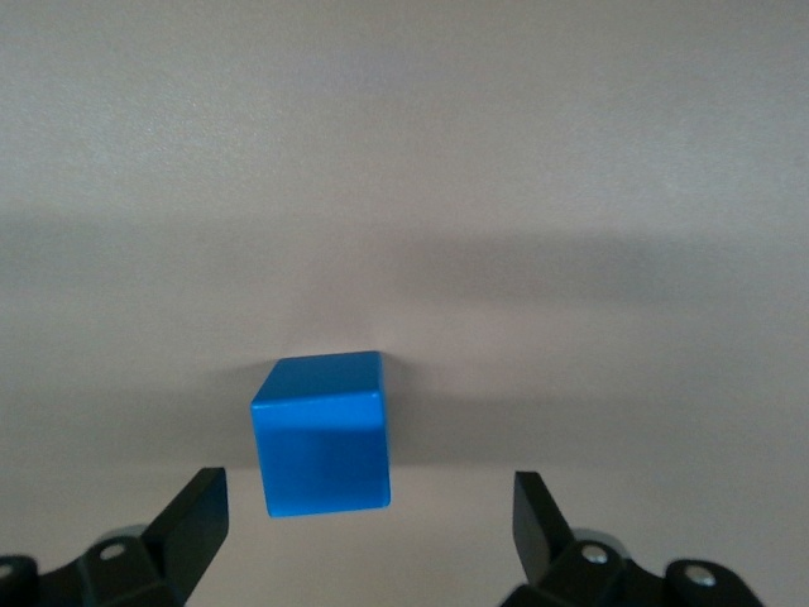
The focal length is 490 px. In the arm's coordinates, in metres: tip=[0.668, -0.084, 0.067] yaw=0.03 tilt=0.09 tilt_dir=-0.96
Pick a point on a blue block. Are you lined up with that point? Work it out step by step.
Blue block: pixel (319, 405)
Where the gripper would land: (375, 453)
Offset right in the image ≈ -0.020 m
Offset up in the image ≈ 0.020 m
Image right, in the arm's axes = (cos(yaw), sin(yaw)) = (cos(0.03), sin(0.03)) = (1.000, 0.030)
Image up, in the arm's axes = (-sin(yaw), cos(yaw)) = (-0.030, 1.000)
Move = offset right * image right + offset up * image up = -0.020 * (1.000, 0.030) + 0.020 * (-0.030, 1.000) = (-0.021, 0.019) m
Goal = tip + move = (0.668, -0.084) + (-0.021, 0.019) = (0.647, -0.065) m
Length of the move = sqrt((-0.021)^2 + 0.019^2) = 0.028 m
Lined up (within 0.02 m)? 0.028 >= 0.02, so no
